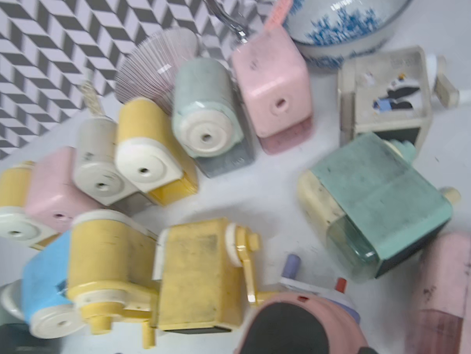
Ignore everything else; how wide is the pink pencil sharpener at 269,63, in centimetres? 5.3 centimetres.
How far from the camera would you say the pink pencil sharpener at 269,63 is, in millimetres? 211 millimetres.
